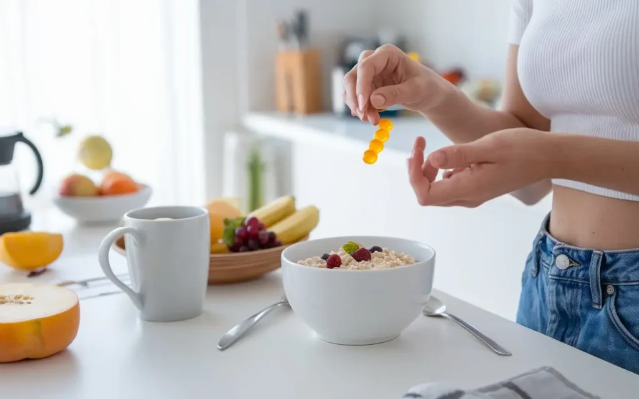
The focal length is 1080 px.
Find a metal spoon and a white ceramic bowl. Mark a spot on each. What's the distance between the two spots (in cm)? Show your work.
Metal spoon: at (441, 312), depth ~ 115.3 cm
White ceramic bowl: at (358, 291), depth ~ 104.3 cm
Difference across the image ~ 9.7 cm
Depth difference = 115.3 - 104.3 = 11.0 cm
Total distance = sqrt(difference across the image**2 + depth difference**2) = sqrt(9.7**2 + 11.0**2) = 14.7 cm
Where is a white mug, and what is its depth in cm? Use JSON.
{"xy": [163, 261], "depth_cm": 113.8}
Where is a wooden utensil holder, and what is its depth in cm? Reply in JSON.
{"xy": [298, 81], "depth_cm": 280.0}
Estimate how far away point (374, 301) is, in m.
1.047
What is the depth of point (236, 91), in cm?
290.7
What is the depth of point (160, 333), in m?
1.123
